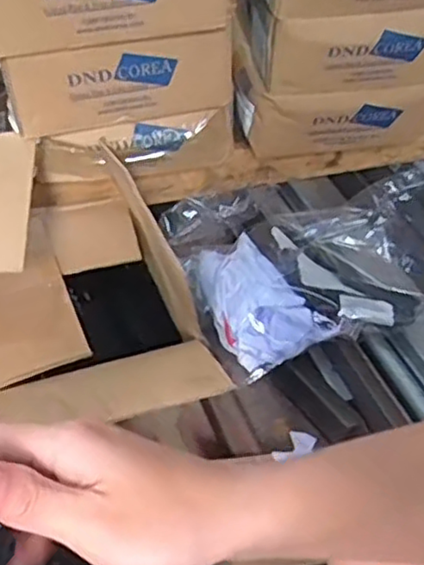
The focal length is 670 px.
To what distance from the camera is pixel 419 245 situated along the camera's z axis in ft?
3.438

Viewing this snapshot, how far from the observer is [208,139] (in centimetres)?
103.9

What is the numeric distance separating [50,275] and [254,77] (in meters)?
0.436

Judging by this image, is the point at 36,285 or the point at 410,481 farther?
the point at 36,285

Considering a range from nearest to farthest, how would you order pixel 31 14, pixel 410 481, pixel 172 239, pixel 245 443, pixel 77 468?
pixel 77 468, pixel 410 481, pixel 31 14, pixel 245 443, pixel 172 239

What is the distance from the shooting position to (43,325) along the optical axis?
35.06 inches

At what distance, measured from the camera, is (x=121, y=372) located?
81.8cm

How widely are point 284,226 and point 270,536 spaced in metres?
0.761

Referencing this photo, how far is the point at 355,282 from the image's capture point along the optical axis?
1.016m

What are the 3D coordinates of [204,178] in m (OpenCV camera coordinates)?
(-0.012, -0.175, 1.124)

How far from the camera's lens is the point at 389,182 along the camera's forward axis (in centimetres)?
101.1

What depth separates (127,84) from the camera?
35.38 inches

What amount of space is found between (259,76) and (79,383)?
0.540 meters

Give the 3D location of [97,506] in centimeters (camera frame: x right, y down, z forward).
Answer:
(-5.0, 9.7, 30.5)

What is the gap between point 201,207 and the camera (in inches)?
41.38

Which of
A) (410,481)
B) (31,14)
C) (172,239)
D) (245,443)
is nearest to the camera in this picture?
(410,481)

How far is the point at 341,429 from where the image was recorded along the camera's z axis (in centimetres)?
92.7

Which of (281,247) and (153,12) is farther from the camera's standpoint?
(281,247)

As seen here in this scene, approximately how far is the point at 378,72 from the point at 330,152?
0.598ft

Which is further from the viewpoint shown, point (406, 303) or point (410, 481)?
point (406, 303)

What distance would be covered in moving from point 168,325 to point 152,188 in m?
0.260

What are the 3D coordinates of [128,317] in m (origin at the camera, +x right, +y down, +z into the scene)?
(-0.123, 0.050, 0.999)

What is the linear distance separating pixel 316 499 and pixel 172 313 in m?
0.652
